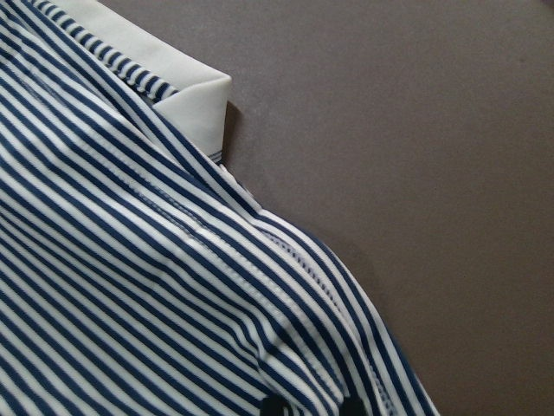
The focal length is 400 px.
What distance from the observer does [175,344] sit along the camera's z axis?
0.153m

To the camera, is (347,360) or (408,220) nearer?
(347,360)

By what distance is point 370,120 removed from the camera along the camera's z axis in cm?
18.8

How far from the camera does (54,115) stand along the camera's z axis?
176 mm

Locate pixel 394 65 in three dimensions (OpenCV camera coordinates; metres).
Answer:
(0.057, -0.069, 0.196)

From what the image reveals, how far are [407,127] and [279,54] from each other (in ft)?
0.242

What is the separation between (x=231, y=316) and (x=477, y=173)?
0.402 ft

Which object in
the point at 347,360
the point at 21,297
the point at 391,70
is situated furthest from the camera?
the point at 391,70

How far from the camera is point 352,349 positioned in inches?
5.58

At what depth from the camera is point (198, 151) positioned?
17.0cm

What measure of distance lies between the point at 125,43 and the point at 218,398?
0.559 ft

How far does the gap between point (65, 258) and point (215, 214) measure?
0.063 metres

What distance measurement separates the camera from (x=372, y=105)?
0.190 m

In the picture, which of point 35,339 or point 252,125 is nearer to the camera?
point 35,339

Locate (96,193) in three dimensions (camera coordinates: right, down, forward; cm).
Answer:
(-7.3, -0.5, 16.1)

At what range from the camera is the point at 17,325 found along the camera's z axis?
0.159m

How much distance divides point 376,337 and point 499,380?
0.052m

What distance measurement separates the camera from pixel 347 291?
0.496 ft

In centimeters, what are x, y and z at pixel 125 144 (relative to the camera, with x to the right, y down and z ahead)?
(-6.4, -2.6, 16.7)

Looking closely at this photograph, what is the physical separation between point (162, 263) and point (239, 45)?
0.120 metres

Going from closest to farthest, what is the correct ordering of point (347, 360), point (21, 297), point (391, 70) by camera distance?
point (347, 360), point (21, 297), point (391, 70)

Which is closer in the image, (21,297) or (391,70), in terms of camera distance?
(21,297)

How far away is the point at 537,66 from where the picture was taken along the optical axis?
191mm
